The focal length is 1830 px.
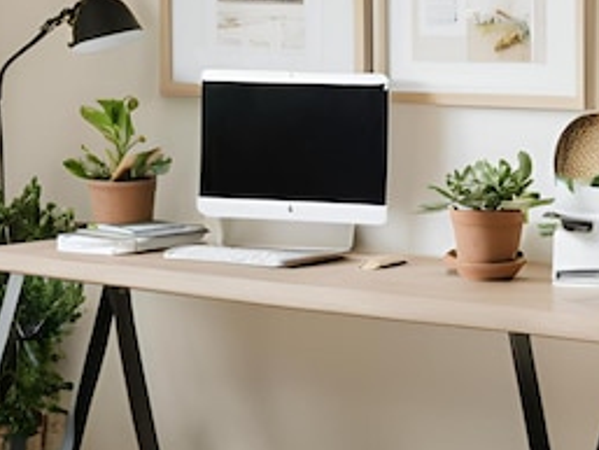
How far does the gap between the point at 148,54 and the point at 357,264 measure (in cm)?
81

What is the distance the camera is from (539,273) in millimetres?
3175

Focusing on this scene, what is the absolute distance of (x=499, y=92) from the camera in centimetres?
332

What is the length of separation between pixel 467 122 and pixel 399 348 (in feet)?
1.55

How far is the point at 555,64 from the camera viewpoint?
3250 millimetres

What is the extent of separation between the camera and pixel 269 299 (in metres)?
3.00

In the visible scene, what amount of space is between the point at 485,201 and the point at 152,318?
106 cm

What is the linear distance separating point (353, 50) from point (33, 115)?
0.90 metres

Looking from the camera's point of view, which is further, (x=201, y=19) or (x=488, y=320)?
(x=201, y=19)

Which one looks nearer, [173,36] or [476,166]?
[476,166]

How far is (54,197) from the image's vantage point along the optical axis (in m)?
4.05

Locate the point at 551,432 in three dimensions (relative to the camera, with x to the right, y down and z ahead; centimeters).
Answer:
(46, 38, 338)

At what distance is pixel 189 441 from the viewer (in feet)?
12.7

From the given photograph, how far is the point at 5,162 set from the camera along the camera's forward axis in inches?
163

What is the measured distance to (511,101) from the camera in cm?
331

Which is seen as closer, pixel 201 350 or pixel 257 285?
pixel 257 285

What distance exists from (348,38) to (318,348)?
0.63 meters

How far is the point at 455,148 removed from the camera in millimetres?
3406

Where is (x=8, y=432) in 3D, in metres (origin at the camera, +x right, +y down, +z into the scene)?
(-0.59, 0.42, 3.69)

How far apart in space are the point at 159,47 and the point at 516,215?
3.40ft

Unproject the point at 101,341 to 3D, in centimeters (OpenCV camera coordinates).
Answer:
(-39, 23, 356)
